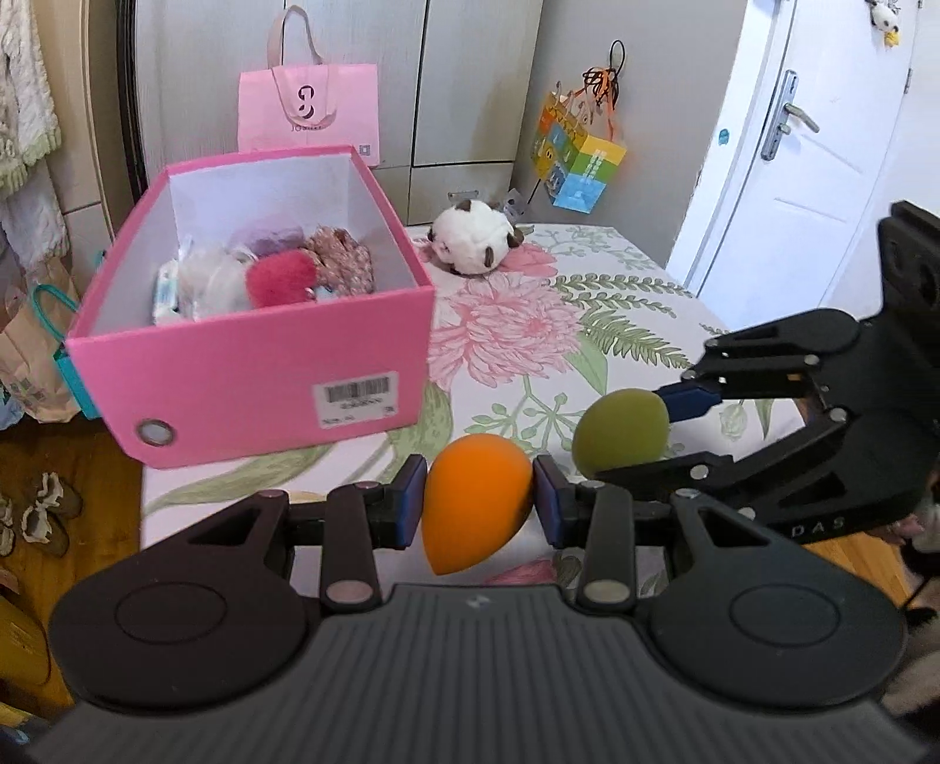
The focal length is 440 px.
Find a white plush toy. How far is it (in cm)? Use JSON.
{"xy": [471, 237], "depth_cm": 40.6}
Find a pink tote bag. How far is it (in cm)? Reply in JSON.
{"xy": [321, 104], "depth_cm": 78.3}
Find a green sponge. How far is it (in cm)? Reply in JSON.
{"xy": [624, 428], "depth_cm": 17.6}
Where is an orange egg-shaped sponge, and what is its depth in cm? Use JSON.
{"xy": [477, 492], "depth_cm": 13.6}
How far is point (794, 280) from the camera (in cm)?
106.0
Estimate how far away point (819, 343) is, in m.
0.164
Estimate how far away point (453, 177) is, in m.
1.197
